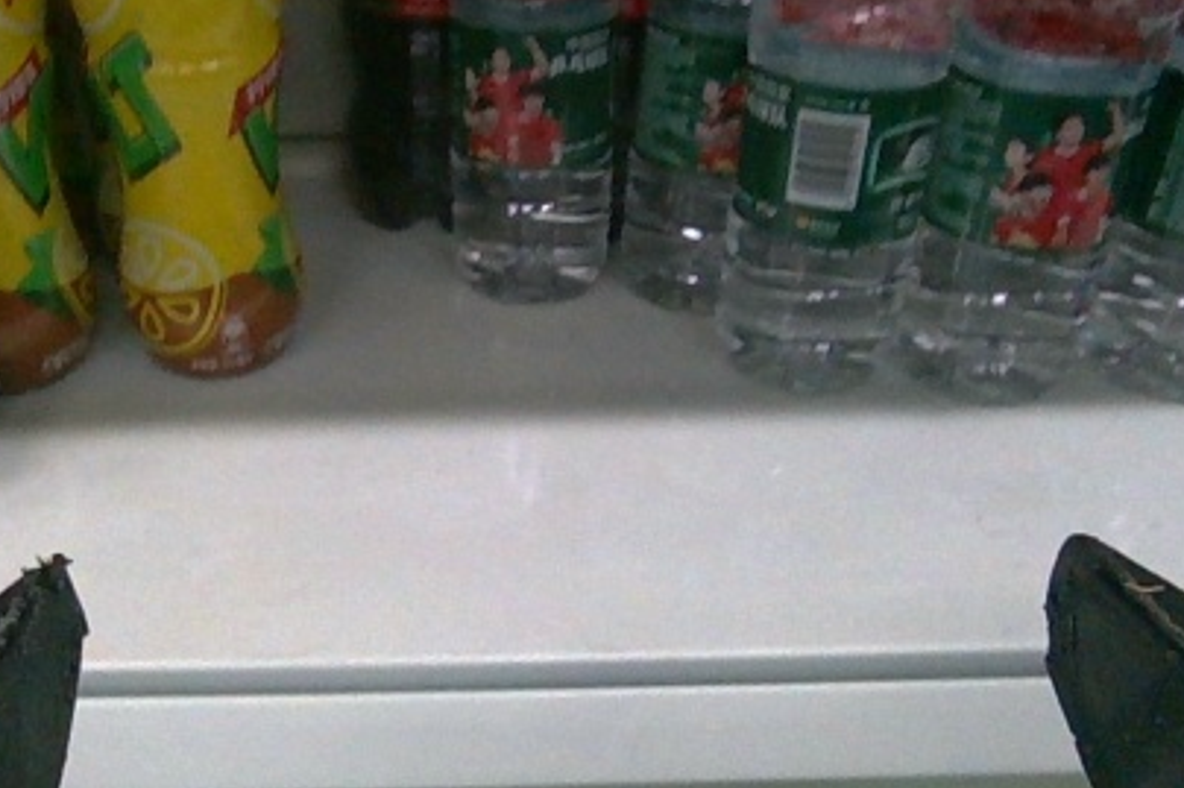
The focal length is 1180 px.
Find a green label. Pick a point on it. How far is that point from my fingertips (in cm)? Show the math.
Where the fingertips would meet: pixel (558, 620), depth ≈ 10.0 cm
Green label: pixel (830, 168), depth ≈ 37.6 cm
Forward = object depth - fingertip depth = 37.6 - 10.0 = 27.6 cm
Right of the fingertips ≈ 11.1 cm
Down from the fingertips ≈ -8.3 cm
Distance = √(forward² + right² + down²) = √(27.6² + 11.1² + (-8.3)²) = 30.9 cm
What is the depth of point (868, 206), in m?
0.380
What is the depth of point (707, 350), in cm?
45.2
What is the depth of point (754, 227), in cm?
40.2
